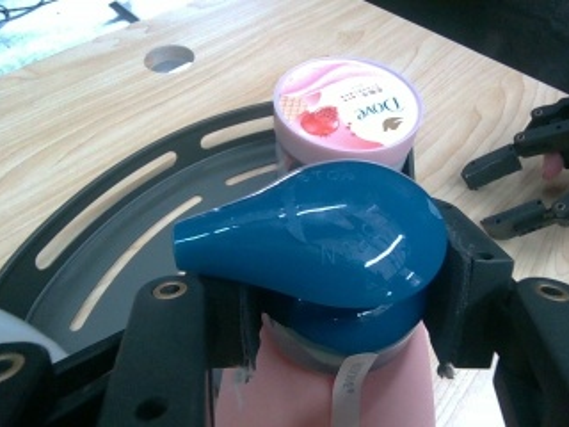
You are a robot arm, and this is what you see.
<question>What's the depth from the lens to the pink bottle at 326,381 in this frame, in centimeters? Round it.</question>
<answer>8 cm</answer>
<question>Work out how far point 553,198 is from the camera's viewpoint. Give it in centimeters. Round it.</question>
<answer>29 cm</answer>
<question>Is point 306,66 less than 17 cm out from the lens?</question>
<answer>no</answer>
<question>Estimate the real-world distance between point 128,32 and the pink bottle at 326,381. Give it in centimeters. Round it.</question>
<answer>45 cm</answer>
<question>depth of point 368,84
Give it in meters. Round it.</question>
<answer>0.25 m</answer>
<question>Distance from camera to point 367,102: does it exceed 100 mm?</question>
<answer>yes</answer>
